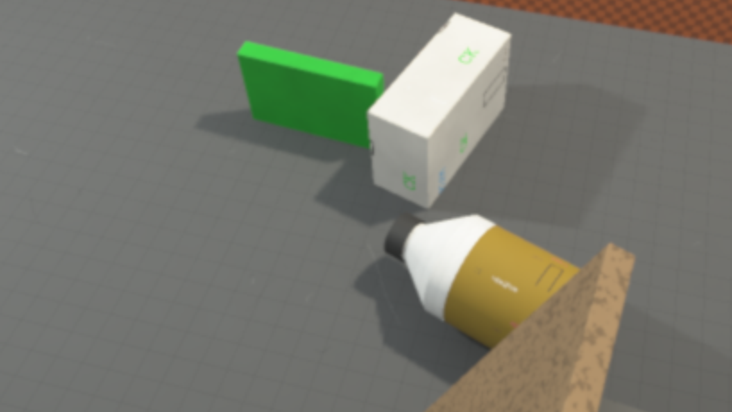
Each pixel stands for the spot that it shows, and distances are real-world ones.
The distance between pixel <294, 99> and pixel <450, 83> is 12 cm.
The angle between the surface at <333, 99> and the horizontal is 90 deg.
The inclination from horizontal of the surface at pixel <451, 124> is 89 deg.
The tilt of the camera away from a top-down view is 38 deg.
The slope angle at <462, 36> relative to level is 0 deg.
